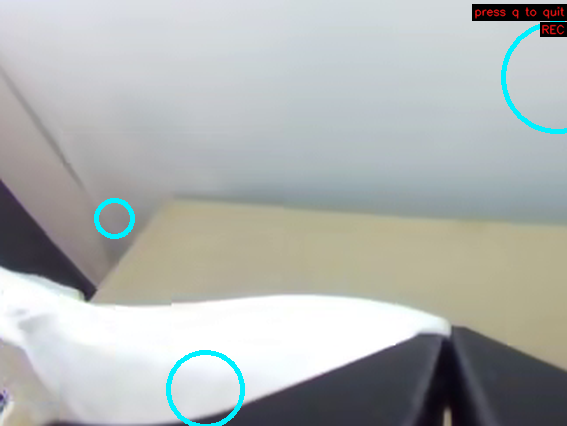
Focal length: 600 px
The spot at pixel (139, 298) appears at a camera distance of 89.8 cm.
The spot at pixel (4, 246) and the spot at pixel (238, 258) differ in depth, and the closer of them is the spot at pixel (238, 258).
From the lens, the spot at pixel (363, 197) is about 81.9 cm away.
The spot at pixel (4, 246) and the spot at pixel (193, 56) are 125.0 cm apart.
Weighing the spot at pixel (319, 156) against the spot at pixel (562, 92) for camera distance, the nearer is the spot at pixel (562, 92).
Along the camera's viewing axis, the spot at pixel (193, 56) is 80.7 cm out.
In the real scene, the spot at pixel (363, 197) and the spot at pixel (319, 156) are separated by 8.2 cm, point to point.
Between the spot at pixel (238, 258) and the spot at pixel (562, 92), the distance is 48.9 cm.
